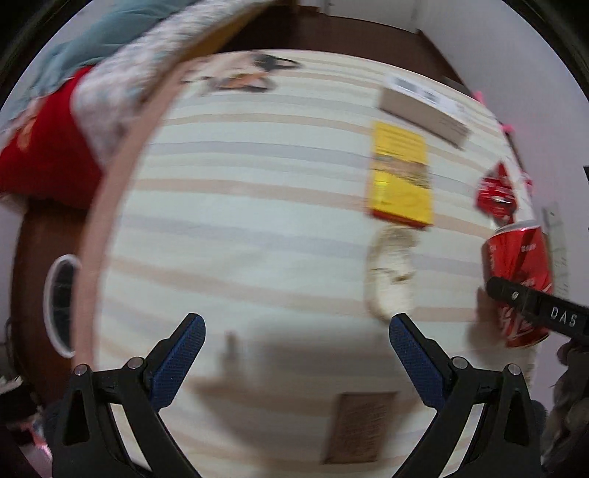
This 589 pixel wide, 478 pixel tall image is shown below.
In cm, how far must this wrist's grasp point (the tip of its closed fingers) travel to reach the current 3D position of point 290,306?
2.9

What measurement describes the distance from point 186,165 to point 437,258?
24.7 cm

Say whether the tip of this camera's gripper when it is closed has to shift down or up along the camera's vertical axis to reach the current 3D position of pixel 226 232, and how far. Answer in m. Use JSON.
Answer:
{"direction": "up", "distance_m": 0.049}

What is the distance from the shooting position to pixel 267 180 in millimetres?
184

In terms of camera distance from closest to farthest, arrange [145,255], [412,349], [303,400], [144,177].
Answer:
[412,349], [303,400], [145,255], [144,177]

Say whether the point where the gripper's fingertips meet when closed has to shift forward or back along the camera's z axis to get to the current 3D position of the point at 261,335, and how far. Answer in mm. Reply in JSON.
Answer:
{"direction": "forward", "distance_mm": 22}

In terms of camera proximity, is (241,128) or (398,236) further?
(241,128)

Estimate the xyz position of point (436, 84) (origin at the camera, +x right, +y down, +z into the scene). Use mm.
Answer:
(234, -278, 246)

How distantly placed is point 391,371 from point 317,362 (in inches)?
2.36

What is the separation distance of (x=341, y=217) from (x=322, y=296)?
64 mm

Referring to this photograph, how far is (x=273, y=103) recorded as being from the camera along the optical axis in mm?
212

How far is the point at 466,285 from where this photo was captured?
0.16 m

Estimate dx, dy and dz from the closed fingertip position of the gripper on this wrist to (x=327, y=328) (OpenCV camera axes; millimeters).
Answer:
(22, 22, 24)

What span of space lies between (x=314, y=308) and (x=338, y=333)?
0.03m

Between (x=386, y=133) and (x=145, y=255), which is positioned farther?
(x=386, y=133)

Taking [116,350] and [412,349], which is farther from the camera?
[116,350]

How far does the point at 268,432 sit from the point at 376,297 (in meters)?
0.14

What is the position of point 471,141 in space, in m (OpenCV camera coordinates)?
(0.237, -0.148, 0.211)

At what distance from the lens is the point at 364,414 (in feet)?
0.45

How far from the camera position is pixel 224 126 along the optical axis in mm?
202

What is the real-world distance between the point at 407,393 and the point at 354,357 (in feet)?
0.20

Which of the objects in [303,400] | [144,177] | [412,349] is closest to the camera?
[412,349]

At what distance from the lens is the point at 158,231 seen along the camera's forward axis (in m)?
0.17

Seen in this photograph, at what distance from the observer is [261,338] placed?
15.2 centimetres

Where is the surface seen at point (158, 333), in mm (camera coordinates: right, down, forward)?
(-112, 68, 150)

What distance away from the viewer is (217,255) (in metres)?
0.17

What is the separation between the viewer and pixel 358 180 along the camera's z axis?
185 millimetres
